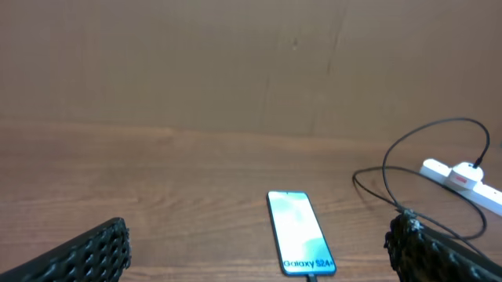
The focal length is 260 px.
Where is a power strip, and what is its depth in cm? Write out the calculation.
Position in the image: (460, 177)
Opposite edges: (460, 193), (473, 168)
Size in the image = √((473 − 460)² + (193 − 168)²) = 28 px
Actual size ≈ 5.9 cm
Distance from the camera = focal length × actual size / size in the image = 260 × 5.9 / 28 = 54.8 cm
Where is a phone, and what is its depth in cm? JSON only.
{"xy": [306, 257], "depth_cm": 35.1}
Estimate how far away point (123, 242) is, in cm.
8.5
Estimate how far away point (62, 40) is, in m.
0.511
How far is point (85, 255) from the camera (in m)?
0.067
